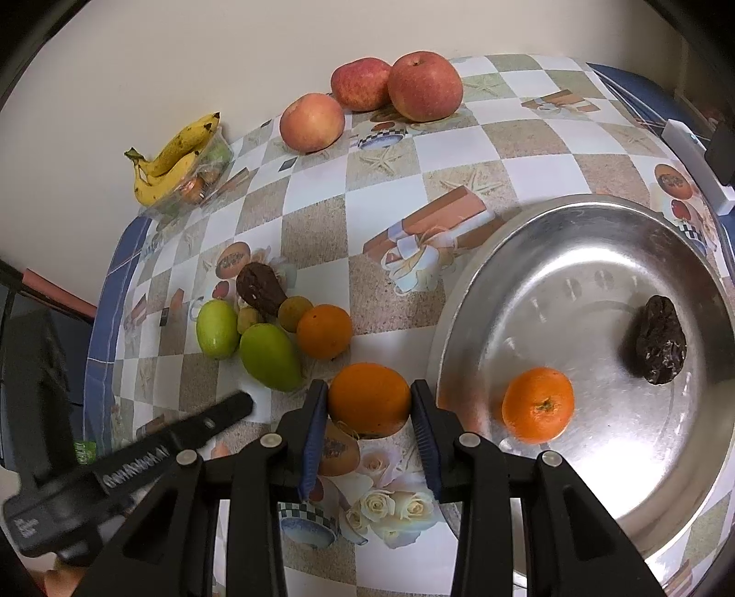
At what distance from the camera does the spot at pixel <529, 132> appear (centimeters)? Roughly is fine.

18 cm

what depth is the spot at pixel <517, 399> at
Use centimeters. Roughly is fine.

12 cm

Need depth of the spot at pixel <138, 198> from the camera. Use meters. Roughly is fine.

0.33 m

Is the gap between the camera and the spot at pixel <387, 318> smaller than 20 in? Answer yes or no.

Yes

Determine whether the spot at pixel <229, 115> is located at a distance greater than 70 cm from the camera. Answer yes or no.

No

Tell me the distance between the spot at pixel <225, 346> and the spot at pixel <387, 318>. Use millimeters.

131 mm

